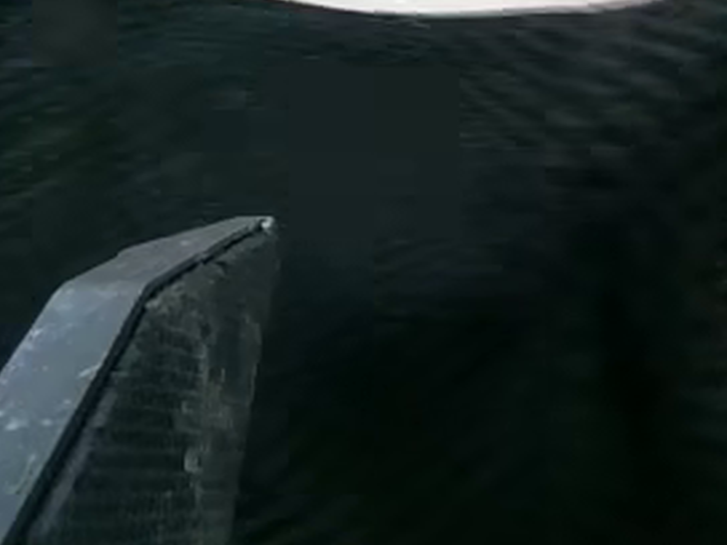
Q: Which of these two is further from the camera: point column 241, row 351, point column 22, row 68? Answer in JSON.
A: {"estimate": "point column 22, row 68"}
Q: Which lies at a shorter distance from the camera: point column 233, row 281 or point column 193, row 12? Answer in JSON.
A: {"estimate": "point column 233, row 281"}
Q: Tell me how far into the scene point column 169, row 100 sits, measured from the camera. Give it in m. Answer in JSON.
A: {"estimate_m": 0.142}
Q: Report the depth value at point column 169, row 535. Give it in m. Answer in JSON.
A: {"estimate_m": 0.078}
Q: What's the camera depth reading for point column 204, row 97, in m? Answer in JSON.
A: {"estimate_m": 0.140}
Q: What's the as-the-crow-flies distance from point column 169, row 100 to point column 241, row 351, in m? Answer in JSON.
A: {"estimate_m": 0.058}
